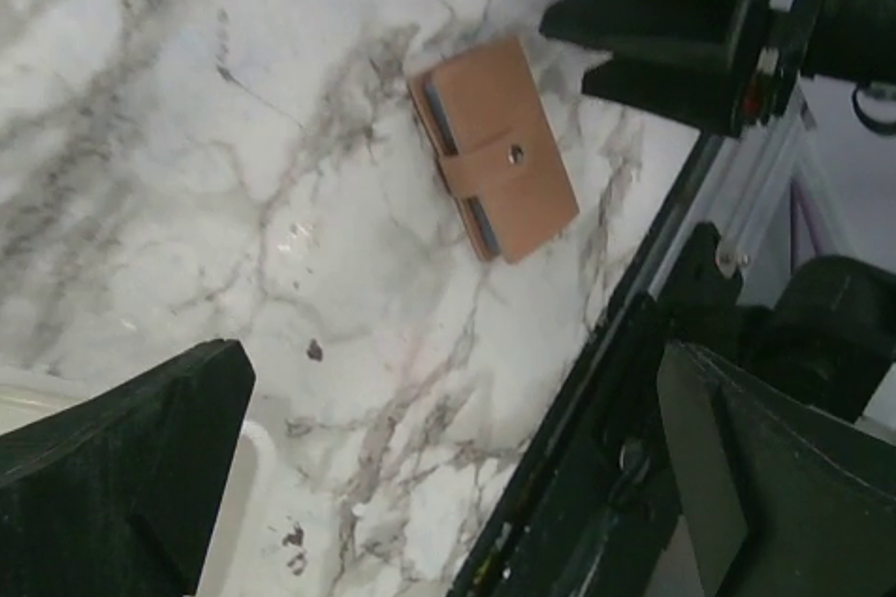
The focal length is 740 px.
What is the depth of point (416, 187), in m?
0.367
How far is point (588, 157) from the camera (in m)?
0.464
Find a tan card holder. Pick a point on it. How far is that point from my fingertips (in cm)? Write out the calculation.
Where the fingertips would meet: at (450, 360), depth ≈ 14.9 cm
Tan card holder: at (480, 108), depth ≈ 36.1 cm
Forward = object depth − fingertip depth = 36.1 − 14.9 = 21.2 cm
Right of the fingertips ≈ 0.5 cm
Down from the fingertips ≈ -9.6 cm
Distance = √(forward² + right² + down²) = √(21.2² + 0.5² + (-9.6)²) = 23.3 cm
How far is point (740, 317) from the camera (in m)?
0.464
